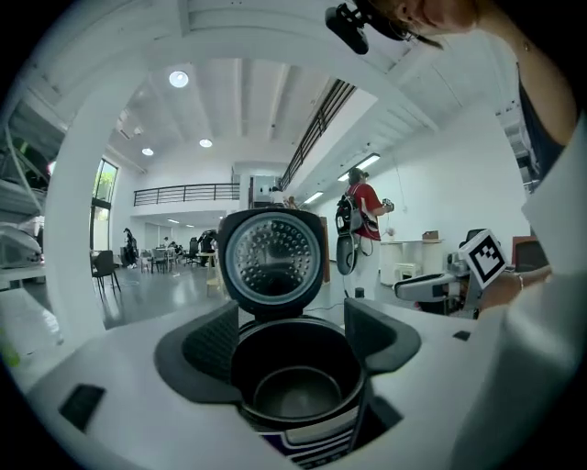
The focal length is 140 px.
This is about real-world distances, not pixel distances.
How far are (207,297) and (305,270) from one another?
2.30 metres

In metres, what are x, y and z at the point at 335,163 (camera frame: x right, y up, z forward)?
(0.928, 1.574, 2.824)

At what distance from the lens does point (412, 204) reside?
194.4cm

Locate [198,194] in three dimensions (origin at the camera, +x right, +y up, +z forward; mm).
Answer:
(-4050, 1722, 5126)

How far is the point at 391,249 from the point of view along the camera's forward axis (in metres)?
1.98

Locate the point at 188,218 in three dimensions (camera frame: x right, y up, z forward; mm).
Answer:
(-4400, 689, 4985)

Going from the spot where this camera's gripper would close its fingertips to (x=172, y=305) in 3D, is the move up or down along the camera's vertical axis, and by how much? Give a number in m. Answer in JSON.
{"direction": "down", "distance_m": 1.007}

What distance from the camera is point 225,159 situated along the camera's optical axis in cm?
539.3

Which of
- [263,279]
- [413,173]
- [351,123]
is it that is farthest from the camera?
[413,173]

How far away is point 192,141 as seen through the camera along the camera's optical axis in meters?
4.57

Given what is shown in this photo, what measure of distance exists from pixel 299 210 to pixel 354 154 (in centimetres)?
295.9

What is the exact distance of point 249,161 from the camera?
18.920 feet

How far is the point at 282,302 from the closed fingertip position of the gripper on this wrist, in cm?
25.6

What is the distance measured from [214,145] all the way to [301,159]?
14.291 ft

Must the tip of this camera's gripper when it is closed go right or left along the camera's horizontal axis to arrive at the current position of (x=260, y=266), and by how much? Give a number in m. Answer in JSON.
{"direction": "left", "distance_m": 0.087}

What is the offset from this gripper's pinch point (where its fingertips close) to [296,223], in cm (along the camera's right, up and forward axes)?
(0.0, 8.0, 22.2)

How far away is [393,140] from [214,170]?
642.3cm

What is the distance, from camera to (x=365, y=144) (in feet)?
7.04

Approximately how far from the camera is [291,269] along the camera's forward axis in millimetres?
344

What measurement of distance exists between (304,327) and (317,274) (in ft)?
0.43

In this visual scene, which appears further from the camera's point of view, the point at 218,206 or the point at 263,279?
the point at 218,206

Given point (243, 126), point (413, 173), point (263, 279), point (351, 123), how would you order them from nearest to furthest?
point (263, 279), point (351, 123), point (413, 173), point (243, 126)

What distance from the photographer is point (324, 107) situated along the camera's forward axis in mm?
2262

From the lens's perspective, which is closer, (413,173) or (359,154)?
(413,173)

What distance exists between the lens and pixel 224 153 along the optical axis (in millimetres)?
5307

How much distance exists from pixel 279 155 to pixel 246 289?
699.2 cm
